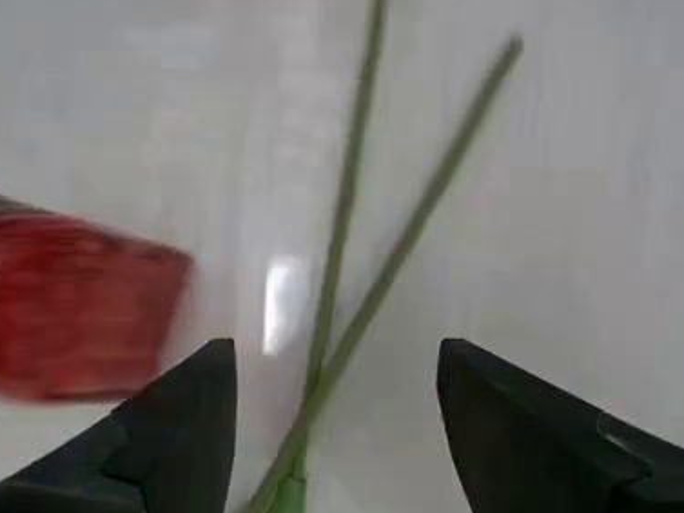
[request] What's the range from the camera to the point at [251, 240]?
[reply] roughly 19.6 centimeters
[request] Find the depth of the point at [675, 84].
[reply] roughly 20.0 centimeters
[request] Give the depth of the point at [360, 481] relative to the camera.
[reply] roughly 18.5 centimeters
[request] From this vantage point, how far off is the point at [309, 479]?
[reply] roughly 18.6 centimeters
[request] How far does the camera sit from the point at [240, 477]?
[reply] roughly 18.5 centimeters
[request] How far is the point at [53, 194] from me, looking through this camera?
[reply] roughly 20.0 centimeters
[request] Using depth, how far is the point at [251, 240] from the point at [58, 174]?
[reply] roughly 7.4 centimeters
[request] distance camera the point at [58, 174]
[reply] roughly 20.1 centimeters
